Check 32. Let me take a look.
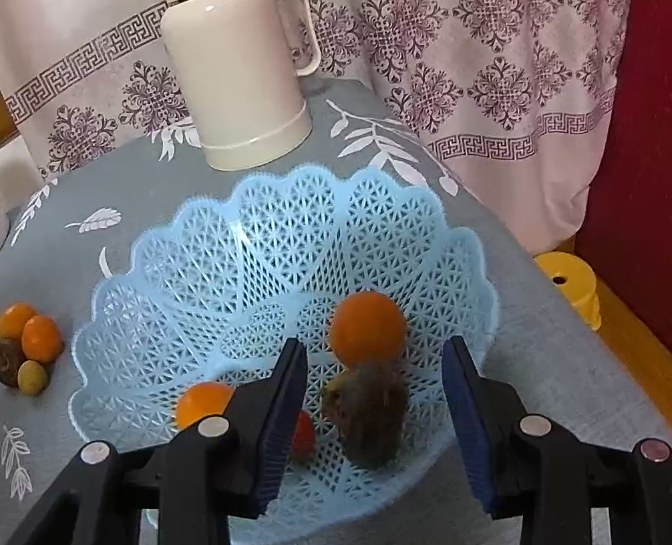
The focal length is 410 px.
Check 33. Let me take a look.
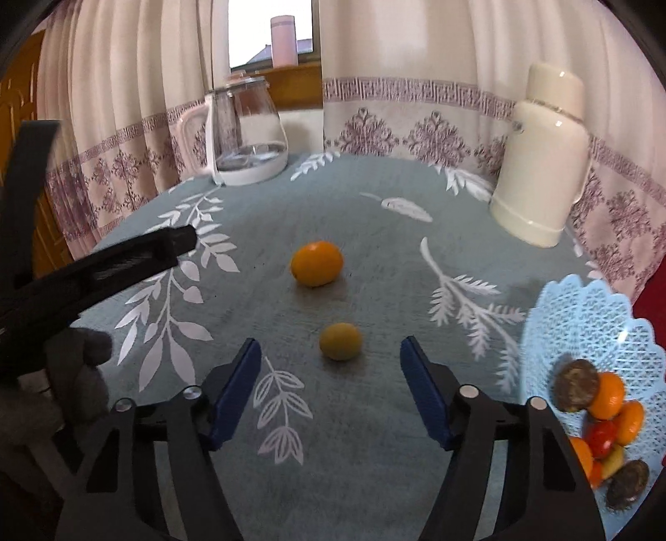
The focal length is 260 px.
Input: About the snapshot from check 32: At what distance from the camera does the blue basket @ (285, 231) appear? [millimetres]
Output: 268 mm.
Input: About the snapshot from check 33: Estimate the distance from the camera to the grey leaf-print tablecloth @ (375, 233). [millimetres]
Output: 272 mm.
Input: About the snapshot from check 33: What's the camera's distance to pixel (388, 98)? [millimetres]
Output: 436 mm.
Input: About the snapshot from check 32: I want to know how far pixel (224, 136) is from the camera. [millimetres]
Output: 386 mm.
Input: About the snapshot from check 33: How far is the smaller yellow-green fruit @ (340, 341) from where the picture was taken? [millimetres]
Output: 161 mm.
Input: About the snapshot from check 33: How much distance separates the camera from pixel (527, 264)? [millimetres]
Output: 229 mm.
